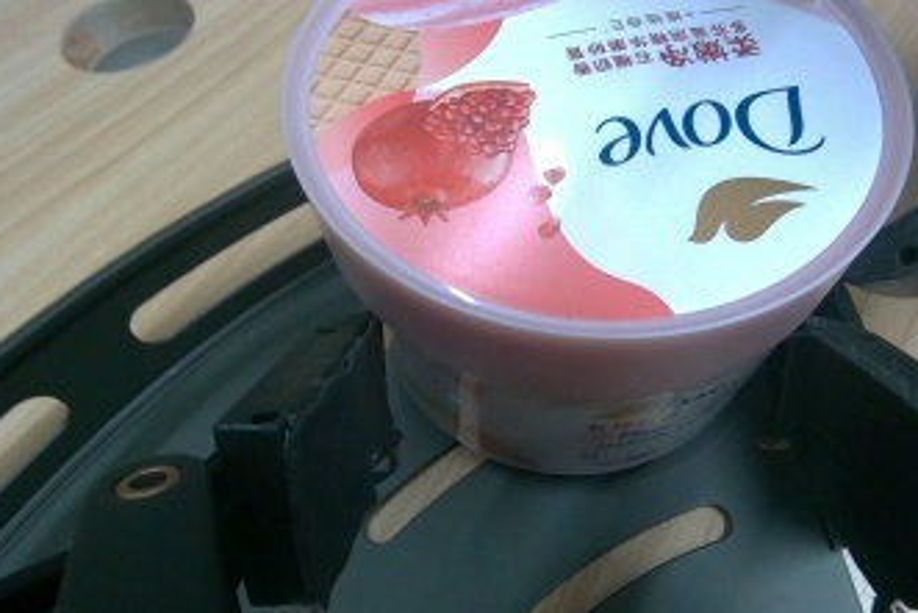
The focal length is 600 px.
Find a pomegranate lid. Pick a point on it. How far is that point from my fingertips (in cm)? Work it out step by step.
Where the fingertips would meet: at (581, 373), depth ≈ 11.4 cm
Pomegranate lid: at (630, 165), depth ≈ 7.5 cm
Ahead = object depth − fingertip depth = 7.5 − 11.4 = -3.9 cm
Right of the fingertips ≈ 0.3 cm
Down from the fingertips ≈ -2.8 cm
Distance = √(ahead² + right² + down²) = √((-3.9)² + 0.3² + (-2.8)²) = 4.8 cm
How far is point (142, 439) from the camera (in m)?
0.15
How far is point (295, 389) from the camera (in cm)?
7.2
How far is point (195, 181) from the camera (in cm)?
19.1
